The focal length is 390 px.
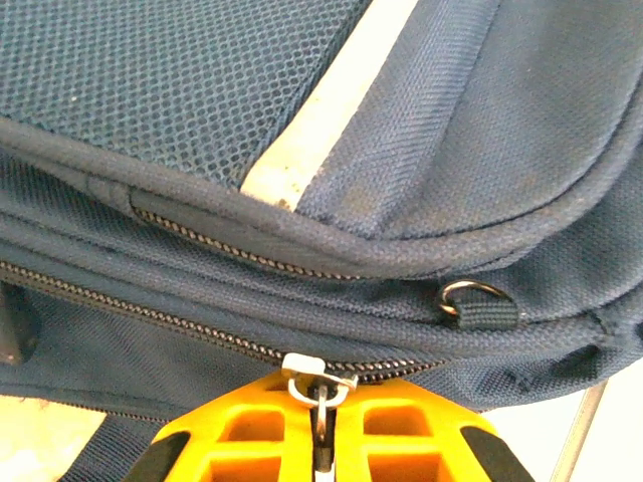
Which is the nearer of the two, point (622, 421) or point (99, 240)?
point (99, 240)

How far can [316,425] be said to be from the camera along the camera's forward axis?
66mm

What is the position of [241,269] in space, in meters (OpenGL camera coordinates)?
(-0.014, -0.006, -0.071)

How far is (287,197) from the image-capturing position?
0.206 ft

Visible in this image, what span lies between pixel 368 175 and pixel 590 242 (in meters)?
0.045

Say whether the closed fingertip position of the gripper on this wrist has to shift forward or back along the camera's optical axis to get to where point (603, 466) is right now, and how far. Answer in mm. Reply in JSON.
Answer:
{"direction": "forward", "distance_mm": 113}

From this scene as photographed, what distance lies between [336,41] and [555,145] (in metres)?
0.045

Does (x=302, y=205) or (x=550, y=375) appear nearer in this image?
(x=302, y=205)

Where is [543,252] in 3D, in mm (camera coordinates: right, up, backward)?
(43, -3, -75)

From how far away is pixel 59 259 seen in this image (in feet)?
0.255

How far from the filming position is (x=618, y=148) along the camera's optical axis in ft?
0.223

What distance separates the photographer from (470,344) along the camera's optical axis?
0.068 metres

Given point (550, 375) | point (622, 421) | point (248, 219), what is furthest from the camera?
point (622, 421)

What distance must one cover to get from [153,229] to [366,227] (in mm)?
39

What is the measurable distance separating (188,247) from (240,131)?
23 millimetres

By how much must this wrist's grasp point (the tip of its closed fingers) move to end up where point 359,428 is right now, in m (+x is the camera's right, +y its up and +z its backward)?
(0.006, 0.003, 0.030)

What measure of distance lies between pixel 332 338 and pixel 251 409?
0.019 meters

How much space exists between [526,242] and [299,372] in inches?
1.78

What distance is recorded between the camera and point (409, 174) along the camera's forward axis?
0.068 metres

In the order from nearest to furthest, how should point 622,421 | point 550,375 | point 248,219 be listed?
point 248,219, point 550,375, point 622,421

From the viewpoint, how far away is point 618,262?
70 mm

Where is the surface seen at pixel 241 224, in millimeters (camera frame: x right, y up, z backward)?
(-12, 2, -64)

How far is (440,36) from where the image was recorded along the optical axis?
0.257 feet

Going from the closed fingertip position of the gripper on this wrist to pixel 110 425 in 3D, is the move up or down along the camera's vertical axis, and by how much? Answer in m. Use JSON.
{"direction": "down", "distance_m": 0.039}

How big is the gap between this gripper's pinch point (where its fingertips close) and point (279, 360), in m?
0.023

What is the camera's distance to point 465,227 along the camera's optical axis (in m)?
0.064
